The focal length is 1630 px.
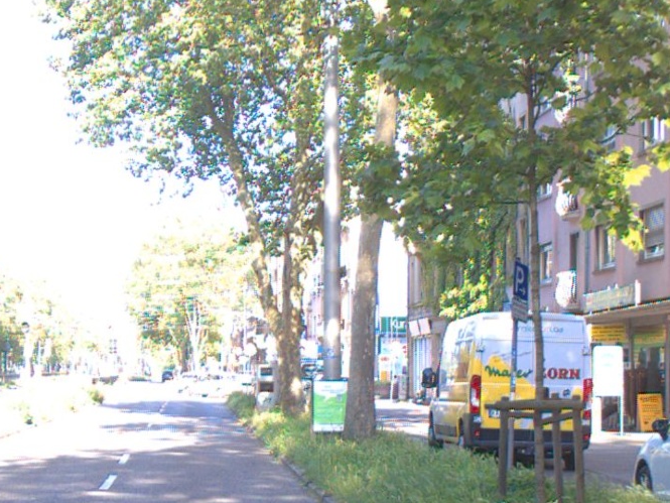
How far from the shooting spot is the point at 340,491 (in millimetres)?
18980

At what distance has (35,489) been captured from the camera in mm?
20348

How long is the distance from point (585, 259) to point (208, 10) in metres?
19.4

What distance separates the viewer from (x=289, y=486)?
2159 centimetres

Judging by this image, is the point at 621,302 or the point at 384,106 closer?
the point at 384,106

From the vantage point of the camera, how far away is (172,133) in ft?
136

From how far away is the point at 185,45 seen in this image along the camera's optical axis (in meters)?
41.5

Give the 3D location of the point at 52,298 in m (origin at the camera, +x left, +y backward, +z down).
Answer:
(9.60, -54.82, 1.51)

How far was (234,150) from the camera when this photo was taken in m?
44.1

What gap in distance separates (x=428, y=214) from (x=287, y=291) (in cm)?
2808

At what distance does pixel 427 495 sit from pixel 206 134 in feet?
107

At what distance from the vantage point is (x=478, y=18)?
45.7 ft

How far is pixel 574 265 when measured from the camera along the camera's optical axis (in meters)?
53.5

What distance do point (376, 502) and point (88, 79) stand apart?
96.7 feet

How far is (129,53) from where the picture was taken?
46.9 m

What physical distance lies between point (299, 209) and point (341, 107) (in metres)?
8.33

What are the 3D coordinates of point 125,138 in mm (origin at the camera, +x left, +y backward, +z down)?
(6284, -48618, -3203)

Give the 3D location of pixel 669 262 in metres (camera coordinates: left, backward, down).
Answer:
(-8.63, -42.96, 0.30)

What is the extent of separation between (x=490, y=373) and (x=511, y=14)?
13.0 m
